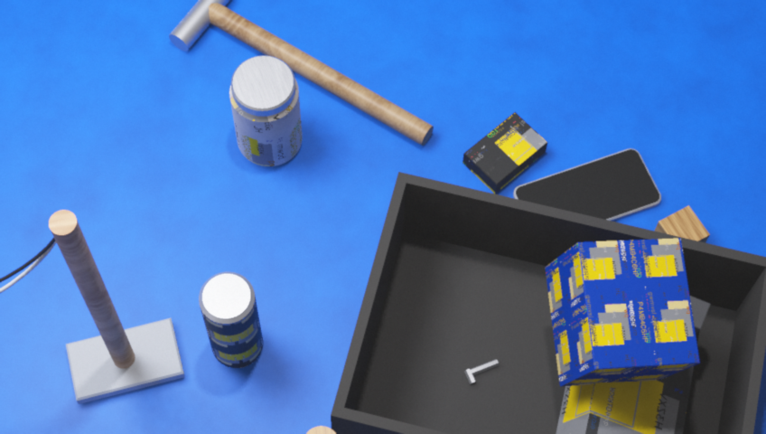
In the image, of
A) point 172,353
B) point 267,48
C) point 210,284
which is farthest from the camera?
point 267,48

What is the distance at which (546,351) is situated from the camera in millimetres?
1427

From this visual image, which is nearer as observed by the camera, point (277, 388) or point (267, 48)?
point (277, 388)

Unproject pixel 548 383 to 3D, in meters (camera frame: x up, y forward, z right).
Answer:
(-0.170, 1.412, 0.169)

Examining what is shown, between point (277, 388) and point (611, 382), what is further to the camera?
point (277, 388)

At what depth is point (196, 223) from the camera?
148.6cm

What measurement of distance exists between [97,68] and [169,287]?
11.20 inches

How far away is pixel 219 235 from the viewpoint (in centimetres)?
148.0

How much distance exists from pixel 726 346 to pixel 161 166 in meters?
0.632

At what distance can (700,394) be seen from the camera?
1.409 metres

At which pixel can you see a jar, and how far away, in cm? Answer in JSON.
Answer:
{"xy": [266, 110], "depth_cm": 140.7}

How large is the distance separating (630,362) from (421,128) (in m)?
0.399

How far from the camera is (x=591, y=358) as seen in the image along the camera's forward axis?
123.4 cm

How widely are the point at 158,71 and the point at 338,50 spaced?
0.205 metres

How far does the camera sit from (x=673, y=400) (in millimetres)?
1339

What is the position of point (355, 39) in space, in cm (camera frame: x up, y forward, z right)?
(20.4, 158.9, -3.2)

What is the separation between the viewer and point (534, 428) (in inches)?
54.78

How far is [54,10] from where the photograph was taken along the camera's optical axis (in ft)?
5.248

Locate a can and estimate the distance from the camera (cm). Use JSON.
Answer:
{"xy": [231, 319], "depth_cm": 129.8}
